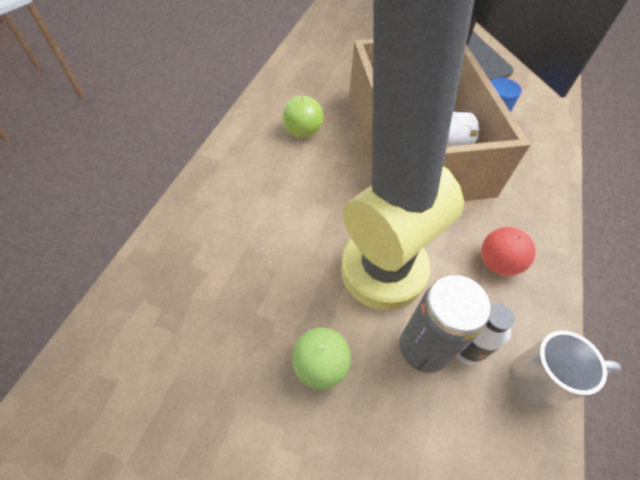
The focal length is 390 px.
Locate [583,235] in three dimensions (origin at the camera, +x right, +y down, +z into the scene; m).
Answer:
(1.015, -0.017, 1.492)

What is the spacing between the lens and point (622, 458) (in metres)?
1.075

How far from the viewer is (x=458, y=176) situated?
59.7cm

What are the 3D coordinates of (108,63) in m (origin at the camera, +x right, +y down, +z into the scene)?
(-1.111, -0.927, 2.034)

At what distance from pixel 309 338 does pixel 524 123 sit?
62.9 cm

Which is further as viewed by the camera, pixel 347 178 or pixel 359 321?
pixel 347 178

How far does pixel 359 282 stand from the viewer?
1.731 feet

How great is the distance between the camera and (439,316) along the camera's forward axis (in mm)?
382

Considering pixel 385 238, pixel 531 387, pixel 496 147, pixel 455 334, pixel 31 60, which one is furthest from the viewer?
pixel 31 60

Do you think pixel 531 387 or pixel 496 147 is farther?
pixel 496 147

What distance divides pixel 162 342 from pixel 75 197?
1.314 meters

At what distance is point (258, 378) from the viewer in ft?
1.603

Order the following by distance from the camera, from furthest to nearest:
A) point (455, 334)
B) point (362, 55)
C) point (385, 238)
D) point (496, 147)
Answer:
point (362, 55), point (496, 147), point (385, 238), point (455, 334)

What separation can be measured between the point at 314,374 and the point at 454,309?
0.171 m

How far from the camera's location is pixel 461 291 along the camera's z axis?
0.398 metres

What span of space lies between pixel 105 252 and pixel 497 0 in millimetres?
1391

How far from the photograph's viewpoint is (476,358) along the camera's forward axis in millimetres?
480

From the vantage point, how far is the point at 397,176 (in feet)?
1.219

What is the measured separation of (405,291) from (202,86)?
5.897 feet

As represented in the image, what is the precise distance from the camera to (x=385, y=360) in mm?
505

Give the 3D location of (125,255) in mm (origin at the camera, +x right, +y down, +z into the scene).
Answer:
(-293, 23, 583)

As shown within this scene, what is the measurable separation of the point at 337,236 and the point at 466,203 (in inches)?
9.09
